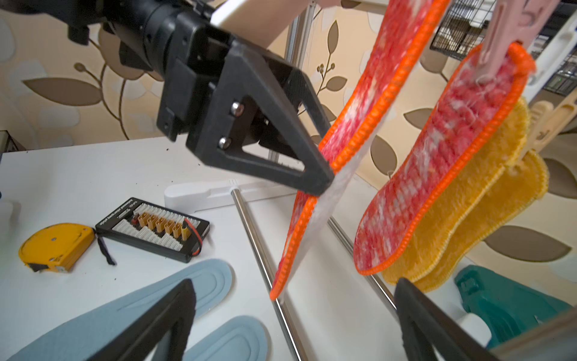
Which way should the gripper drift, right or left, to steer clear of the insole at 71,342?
Right.
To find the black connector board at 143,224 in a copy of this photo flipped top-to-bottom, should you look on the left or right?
Left.
